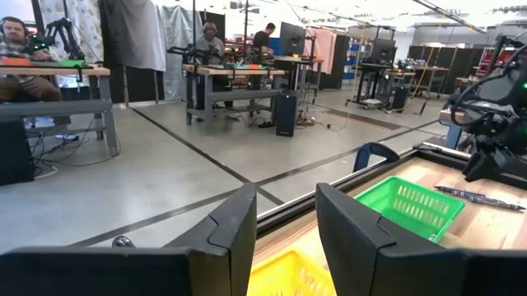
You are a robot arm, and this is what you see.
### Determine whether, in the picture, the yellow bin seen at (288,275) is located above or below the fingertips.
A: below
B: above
A: below

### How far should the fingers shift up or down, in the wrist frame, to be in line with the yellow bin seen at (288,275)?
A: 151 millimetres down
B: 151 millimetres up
A: 151 millimetres down

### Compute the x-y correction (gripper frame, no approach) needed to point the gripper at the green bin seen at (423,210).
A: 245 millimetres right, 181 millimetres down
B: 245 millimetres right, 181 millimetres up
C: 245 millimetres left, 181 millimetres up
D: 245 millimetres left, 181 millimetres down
A: 245 millimetres right, 181 millimetres down

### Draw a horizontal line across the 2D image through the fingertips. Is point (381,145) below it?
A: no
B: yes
A: no

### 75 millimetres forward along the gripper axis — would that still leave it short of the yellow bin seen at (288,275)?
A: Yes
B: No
A: Yes

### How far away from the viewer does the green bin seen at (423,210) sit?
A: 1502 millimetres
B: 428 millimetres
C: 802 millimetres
B: 428 millimetres

